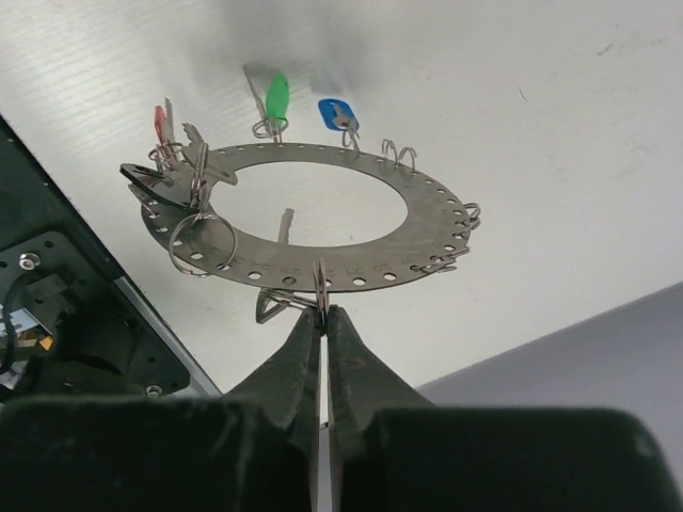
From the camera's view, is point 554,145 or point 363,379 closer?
point 363,379

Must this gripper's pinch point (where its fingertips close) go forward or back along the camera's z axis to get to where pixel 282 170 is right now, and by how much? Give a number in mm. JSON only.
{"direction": "forward", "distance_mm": 203}

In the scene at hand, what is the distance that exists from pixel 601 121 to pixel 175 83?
1.103ft

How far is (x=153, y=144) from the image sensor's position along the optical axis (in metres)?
0.321

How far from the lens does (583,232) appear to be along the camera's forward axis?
1.469 ft

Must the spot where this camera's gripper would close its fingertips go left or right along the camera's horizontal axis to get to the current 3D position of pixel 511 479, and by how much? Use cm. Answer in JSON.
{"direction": "right", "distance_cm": 1.7}

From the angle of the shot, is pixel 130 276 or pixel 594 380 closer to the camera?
pixel 130 276

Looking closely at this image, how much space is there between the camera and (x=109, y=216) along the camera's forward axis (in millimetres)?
342

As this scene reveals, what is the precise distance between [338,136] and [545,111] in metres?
0.169

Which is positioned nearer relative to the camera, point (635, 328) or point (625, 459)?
point (625, 459)

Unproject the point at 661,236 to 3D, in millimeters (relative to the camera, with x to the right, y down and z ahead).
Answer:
(324, -20, 474)

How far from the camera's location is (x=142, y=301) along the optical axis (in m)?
0.392

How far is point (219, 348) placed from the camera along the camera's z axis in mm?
435

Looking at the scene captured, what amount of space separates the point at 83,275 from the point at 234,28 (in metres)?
0.222

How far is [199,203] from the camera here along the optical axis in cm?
17.2

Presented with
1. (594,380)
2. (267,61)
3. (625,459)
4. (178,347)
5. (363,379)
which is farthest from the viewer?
(594,380)

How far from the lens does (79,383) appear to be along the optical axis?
0.291m

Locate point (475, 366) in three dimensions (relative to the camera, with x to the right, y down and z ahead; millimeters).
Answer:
(151, 126, 526)

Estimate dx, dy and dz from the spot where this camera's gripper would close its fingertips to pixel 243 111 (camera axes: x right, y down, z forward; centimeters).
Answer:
(-6.3, -12.1, 17.4)

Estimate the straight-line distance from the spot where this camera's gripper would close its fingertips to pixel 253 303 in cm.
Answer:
27.6

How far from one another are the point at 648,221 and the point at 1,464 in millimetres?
540

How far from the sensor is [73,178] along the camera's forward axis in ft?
1.057

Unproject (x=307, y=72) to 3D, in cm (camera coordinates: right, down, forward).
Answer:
(-2.4, -12.7, 31.8)

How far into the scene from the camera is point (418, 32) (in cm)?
31.9

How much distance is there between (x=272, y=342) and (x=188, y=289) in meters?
0.100

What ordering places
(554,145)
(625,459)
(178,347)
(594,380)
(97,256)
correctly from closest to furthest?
(625,459) < (97,256) < (554,145) < (178,347) < (594,380)

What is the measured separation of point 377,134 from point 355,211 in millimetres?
66
